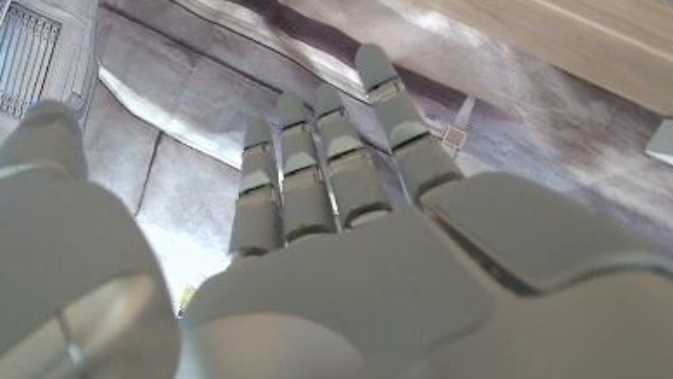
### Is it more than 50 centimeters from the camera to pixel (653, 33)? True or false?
False

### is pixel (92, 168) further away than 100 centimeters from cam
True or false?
False

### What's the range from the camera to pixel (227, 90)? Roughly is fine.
53 centimeters

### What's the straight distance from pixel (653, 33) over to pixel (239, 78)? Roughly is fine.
43 centimeters

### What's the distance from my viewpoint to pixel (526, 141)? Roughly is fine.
57 centimeters

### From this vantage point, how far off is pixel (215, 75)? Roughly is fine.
52 centimeters

